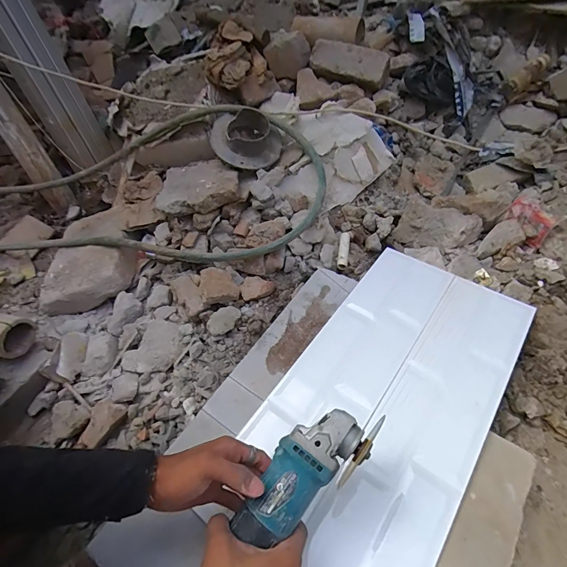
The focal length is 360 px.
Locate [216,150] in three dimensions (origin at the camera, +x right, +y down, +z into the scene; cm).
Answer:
(-15.8, -31.4, 85.3)

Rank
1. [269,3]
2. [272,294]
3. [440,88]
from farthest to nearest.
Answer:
[269,3] → [440,88] → [272,294]

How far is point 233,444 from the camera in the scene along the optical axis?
1.379ft

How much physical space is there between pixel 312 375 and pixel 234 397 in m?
0.133

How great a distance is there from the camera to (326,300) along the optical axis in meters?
0.696

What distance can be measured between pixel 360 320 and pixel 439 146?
1.873 feet

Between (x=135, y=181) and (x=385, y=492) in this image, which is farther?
(x=135, y=181)

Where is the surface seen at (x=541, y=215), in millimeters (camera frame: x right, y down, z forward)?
(496, -131, 678)

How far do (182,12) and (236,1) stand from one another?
0.272m

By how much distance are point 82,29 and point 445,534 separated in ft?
5.847

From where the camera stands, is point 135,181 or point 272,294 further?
point 135,181

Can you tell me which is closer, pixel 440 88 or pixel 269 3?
pixel 440 88

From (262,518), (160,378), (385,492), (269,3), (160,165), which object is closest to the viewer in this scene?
(262,518)

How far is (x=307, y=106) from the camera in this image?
0.888 metres

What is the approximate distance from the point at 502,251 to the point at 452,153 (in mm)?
351

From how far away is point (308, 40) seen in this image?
953 millimetres

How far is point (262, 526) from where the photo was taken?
37.0 cm

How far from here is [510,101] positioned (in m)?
0.911

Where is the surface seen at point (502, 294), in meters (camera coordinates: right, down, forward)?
(0.414, 0.021, 0.667)

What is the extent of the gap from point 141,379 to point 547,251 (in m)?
0.822

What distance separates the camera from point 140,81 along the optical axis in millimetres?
1073

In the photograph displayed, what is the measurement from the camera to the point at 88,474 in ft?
1.127

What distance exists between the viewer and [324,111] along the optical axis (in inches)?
34.51
